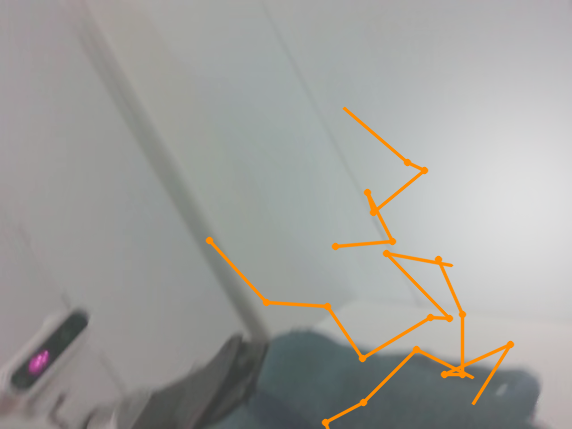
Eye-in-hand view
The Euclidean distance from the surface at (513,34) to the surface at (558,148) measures 11 centimetres.
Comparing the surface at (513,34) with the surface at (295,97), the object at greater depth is the surface at (295,97).
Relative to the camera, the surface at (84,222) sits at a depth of 136 centimetres.
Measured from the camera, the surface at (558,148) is 48 centimetres away.
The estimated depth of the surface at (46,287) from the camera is 134 centimetres.
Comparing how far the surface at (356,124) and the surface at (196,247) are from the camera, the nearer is the surface at (356,124).
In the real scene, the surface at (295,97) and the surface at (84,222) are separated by 80 centimetres, point to point.
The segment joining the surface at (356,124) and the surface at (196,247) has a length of 83 centimetres.
